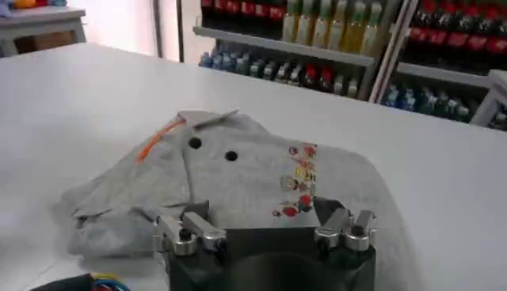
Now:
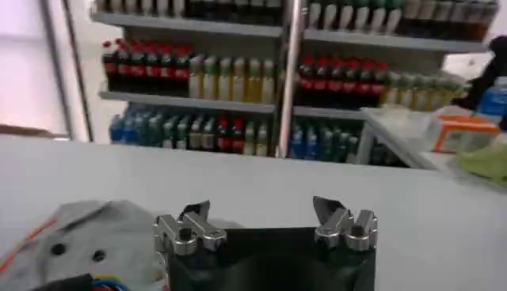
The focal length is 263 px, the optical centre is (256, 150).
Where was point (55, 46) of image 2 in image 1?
out of view
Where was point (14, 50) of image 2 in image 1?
out of view
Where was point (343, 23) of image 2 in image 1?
out of view
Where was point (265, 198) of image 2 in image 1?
[375, 146]
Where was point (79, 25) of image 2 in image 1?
out of view
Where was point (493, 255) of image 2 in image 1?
out of view
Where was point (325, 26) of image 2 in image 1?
out of view
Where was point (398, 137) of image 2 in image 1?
out of view
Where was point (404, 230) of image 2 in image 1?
out of view
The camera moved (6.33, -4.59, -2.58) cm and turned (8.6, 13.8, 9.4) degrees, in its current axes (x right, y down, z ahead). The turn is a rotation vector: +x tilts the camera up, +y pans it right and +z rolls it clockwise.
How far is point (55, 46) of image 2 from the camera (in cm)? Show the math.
Same point in image 1: out of view, so can't triangulate
Estimated depth ≈ 161.2 cm
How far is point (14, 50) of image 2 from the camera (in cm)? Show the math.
Same point in image 1: out of view, so can't triangulate
Estimated depth ≈ 169.0 cm
